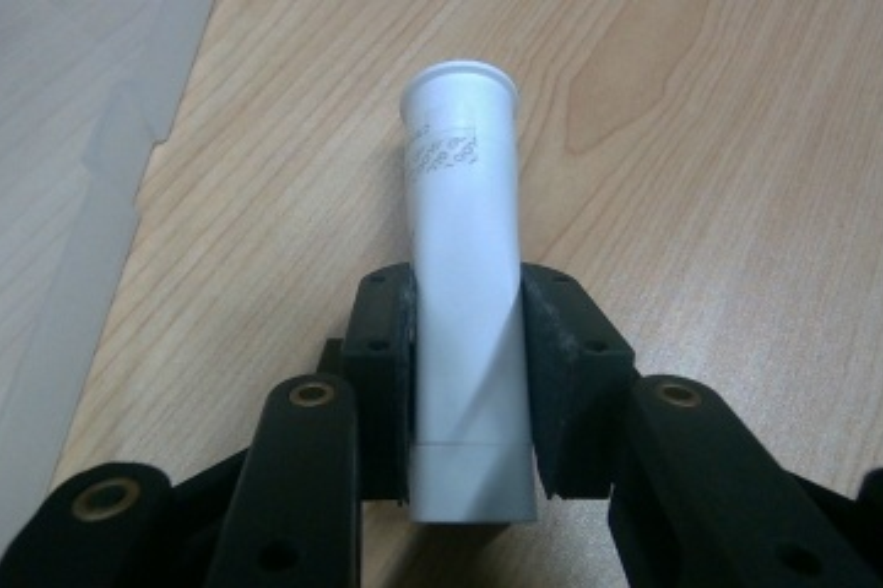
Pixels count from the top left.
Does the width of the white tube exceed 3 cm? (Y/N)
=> N
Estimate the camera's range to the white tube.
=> 8.8 cm
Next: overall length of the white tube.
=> 7.9 cm
